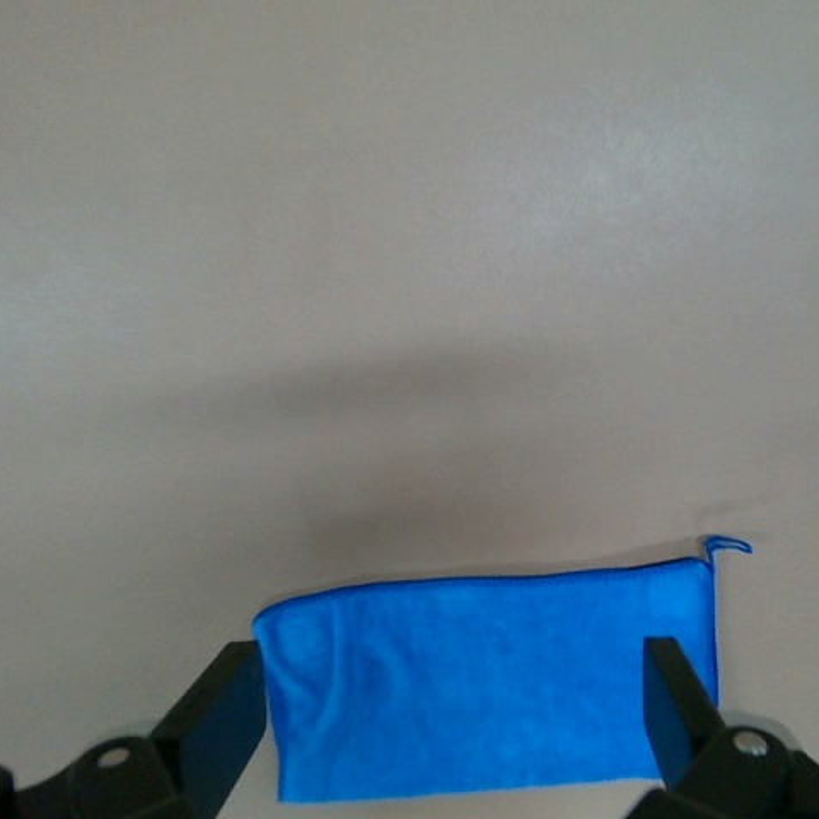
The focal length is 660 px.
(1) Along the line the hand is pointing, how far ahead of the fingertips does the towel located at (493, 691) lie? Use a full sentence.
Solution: The remaining forward travel before the fingers are even with the towel located at (493, 691) is 24.6 cm.
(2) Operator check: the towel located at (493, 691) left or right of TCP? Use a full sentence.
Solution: For alignment with the towel located at (493, 691), the direction of travel is right.
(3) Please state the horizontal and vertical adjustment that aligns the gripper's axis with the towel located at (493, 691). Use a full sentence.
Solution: In the end effector's frame, pointing the fingers straight at the towel located at (493, 691) calls for a shift of 1.1 cm to the right and 15.0 cm down.
